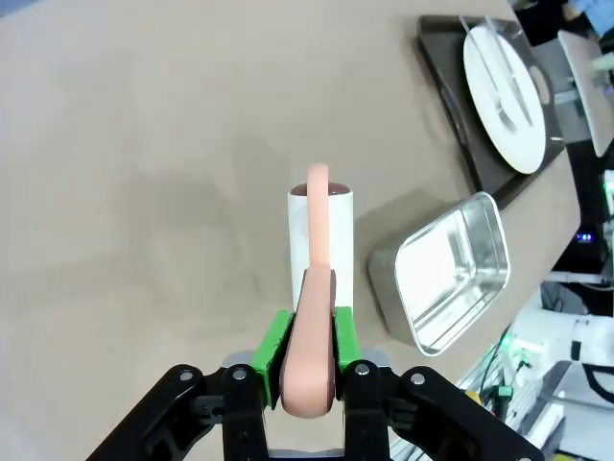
i need the depth for the spot at pixel (425, 172)
(in cm)
=> 40.4 cm
How far from the spot at pixel (498, 280) is the spot at pixel (67, 58) (cm)?
=> 53.1 cm
Distance from camera: which is greater, the spot at pixel (67, 58) or the spot at pixel (498, 280)?
=> the spot at pixel (498, 280)
What's the camera depth reading for the spot at pixel (288, 184) (cm)?
=> 32.1 cm
I'm trying to tell which is farther from the camera, the spot at pixel (328, 350) or the spot at pixel (353, 83).
=> the spot at pixel (353, 83)
Estimate the camera's range to the spot at pixel (517, 206). (in cm)
=> 50.9 cm
Give an estimate of the distance between the spot at pixel (328, 350) and the spot at pixel (517, 206). (in cm)
=> 52.5 cm
